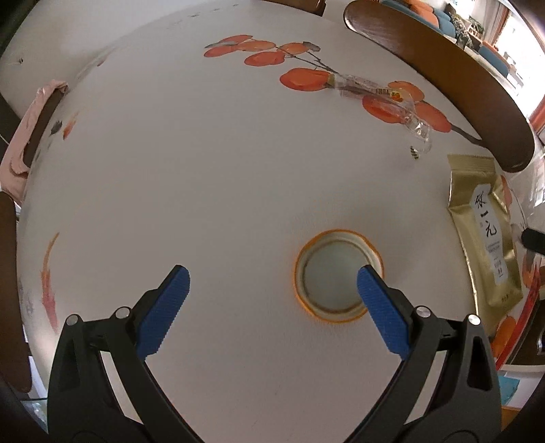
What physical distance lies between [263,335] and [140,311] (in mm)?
78

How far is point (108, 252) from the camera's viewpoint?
0.137 meters

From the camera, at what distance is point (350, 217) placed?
141mm

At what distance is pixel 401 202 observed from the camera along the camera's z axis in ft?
0.473

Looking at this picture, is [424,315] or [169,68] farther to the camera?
[169,68]

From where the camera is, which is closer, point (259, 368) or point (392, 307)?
point (392, 307)

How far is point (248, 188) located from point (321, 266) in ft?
0.245

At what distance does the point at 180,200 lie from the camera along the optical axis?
151mm

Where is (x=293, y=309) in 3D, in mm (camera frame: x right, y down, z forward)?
(12, 59, 120)

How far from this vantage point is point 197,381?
101 millimetres

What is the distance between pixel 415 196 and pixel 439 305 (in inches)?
3.60

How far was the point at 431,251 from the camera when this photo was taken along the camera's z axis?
128 mm

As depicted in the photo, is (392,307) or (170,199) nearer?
(392,307)

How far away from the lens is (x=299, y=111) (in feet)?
0.599

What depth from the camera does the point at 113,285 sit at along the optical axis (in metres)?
0.127

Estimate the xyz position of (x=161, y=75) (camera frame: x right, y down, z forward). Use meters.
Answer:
(-0.170, -0.211, 0.236)

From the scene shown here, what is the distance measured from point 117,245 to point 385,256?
0.209m

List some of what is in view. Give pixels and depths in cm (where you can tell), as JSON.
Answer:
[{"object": "orange-rimmed jar lid", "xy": [336, 274], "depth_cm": 12.7}, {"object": "pink cloth", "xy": [24, 136]}, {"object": "clear crinkled plastic wrapper", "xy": [385, 97]}]
